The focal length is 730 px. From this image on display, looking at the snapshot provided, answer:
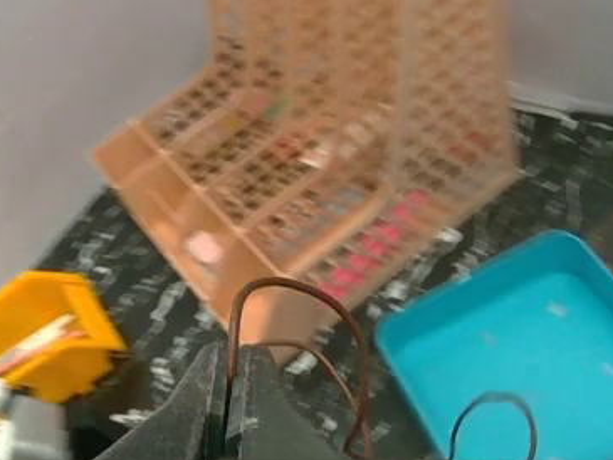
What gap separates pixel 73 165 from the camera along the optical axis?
0.91 metres

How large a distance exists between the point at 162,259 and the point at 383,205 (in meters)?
0.28

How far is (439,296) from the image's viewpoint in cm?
60.6

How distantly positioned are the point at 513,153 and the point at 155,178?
0.36 meters

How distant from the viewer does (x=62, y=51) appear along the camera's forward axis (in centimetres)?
85.5

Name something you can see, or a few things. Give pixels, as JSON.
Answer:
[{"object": "brown cable", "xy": [279, 282]}]

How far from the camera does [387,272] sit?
0.69m

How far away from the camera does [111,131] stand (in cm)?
94.4

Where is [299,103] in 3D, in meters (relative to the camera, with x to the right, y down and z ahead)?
(-0.008, -0.126, 0.739)

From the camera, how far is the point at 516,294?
0.64 metres

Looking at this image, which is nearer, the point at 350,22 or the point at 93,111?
the point at 350,22

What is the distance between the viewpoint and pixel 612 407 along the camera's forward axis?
557 mm

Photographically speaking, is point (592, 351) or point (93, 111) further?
point (93, 111)

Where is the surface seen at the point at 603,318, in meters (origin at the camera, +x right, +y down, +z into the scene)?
(0.244, 0.073, 0.605)

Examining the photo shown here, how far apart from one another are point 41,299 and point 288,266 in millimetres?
265

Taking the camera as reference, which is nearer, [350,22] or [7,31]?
[350,22]

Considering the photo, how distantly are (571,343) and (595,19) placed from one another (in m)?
0.31

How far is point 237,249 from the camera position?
671 millimetres
